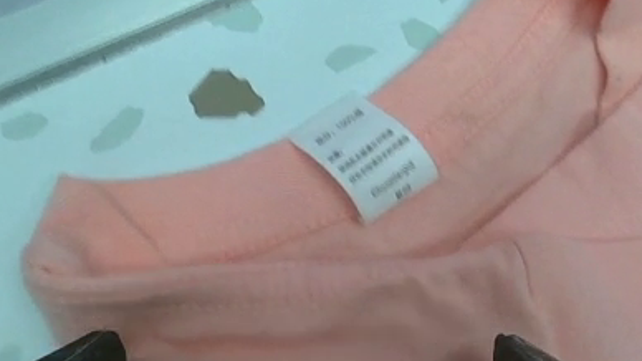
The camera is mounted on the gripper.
Facing the same way as the lens, would the pink cloth at x=637, y=121 be off to your right or left?
(A) right
(B) left
Answer: (A)
If a hook dragged the pink cloth at x=637, y=121 horizontally until it lined up with the picture's centre, would it move right or left?
(A) right
(B) left
Answer: (B)
